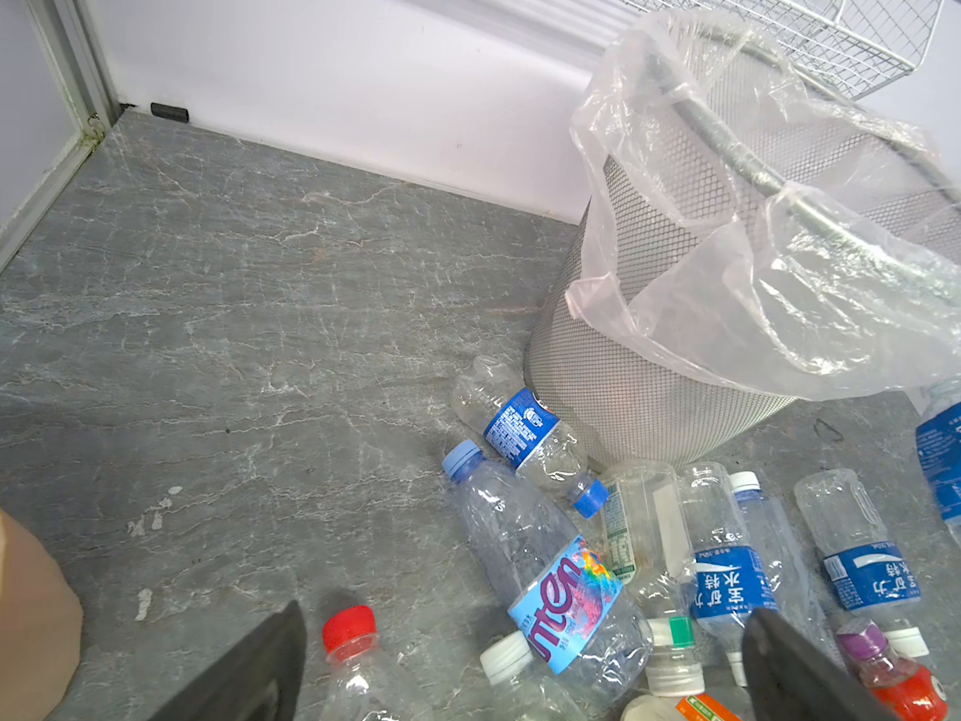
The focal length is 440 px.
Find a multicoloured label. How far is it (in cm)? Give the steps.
Position in the image: (558, 613)
Endpoints: (531, 644), (603, 566)
Size in pixels = √((603 - 531)² + (644 - 566)²) = 106 px
True size ≈ 7.7 cm
Distance = focal length × true size / size in pixels = 440 × 7.7 / 106 = 32.0 cm
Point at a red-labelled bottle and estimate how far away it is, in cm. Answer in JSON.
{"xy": [895, 676], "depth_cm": 37.2}
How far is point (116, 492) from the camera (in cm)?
30.0
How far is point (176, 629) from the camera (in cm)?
27.3
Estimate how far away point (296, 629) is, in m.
0.093
